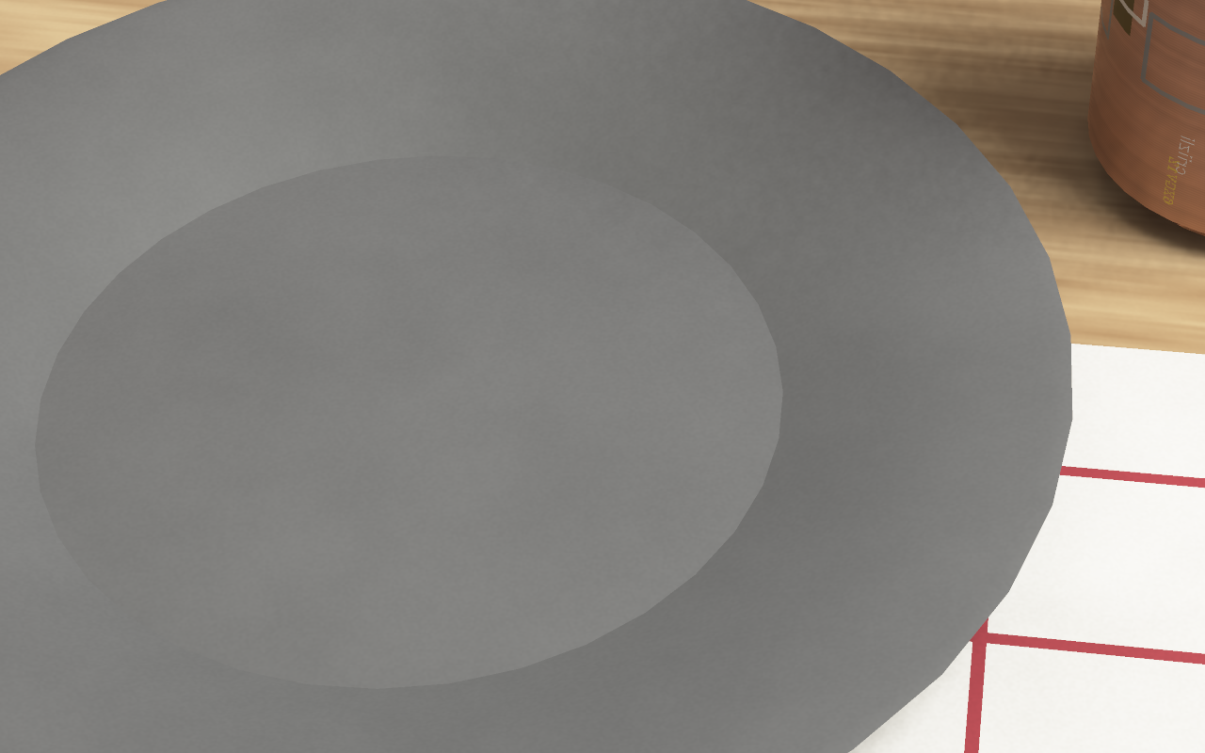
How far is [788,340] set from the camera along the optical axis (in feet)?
1.481

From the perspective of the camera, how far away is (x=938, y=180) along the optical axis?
0.465 m

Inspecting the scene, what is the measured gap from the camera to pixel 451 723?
1.284 ft

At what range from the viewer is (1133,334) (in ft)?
1.499

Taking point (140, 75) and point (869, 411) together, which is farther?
point (140, 75)

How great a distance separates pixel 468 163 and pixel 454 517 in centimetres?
9.0

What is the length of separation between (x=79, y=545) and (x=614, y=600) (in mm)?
88

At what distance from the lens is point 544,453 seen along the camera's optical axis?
43.6cm

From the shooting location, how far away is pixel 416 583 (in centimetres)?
41.6

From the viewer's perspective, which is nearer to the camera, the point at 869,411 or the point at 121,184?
the point at 869,411

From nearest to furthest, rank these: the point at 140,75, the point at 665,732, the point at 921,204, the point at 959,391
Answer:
the point at 665,732, the point at 959,391, the point at 921,204, the point at 140,75

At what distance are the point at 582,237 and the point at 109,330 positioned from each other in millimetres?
86

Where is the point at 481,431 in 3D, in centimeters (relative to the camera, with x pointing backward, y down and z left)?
(-44.0, 0.9, 2.0)

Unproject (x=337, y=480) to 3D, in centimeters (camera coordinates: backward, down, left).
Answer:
(-43.3, 1.7, 4.4)

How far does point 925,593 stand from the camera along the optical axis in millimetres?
397

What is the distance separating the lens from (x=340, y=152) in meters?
0.492

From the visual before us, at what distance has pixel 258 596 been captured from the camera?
1.364 ft

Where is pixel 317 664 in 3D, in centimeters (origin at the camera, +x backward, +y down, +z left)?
(-40.5, 4.5, 4.4)

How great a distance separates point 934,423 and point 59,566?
0.470ft

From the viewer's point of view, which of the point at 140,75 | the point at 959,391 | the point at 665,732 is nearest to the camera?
the point at 665,732

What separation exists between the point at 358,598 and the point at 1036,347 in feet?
0.390

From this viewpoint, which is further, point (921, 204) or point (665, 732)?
point (921, 204)

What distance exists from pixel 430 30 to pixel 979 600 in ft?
0.577
